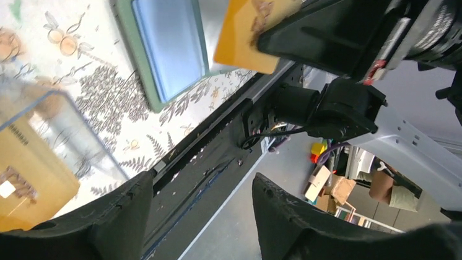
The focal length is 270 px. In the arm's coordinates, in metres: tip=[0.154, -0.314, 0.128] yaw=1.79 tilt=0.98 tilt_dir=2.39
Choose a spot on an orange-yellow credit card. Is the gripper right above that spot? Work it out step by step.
Orange-yellow credit card: pixel (258, 10)
Spot straight below the gripper: (90, 131)
Offset right in the image ~ 0.085 m
Offset up in the image ~ 0.091 m
Image right, in the arm's axes = (cos(yaw), sin(yaw)) = (cos(1.79), sin(1.79)) = (-0.217, 0.976)
Image up, in the arm's axes = (-sin(yaw), cos(yaw)) = (-0.976, -0.217)
Move = offset right * image right + offset up * image up = 0.085 * (-0.217, 0.976) + 0.091 * (-0.976, -0.217) = (-0.107, 0.063) m
Target = tip + move = (0.154, -0.314) + (-0.107, 0.063) = (0.047, -0.251) m
Distance to move = sqrt((-0.107)**2 + 0.063**2) = 0.124 m
Lined up (within 0.02 m)? 0.124 >= 0.02, so no
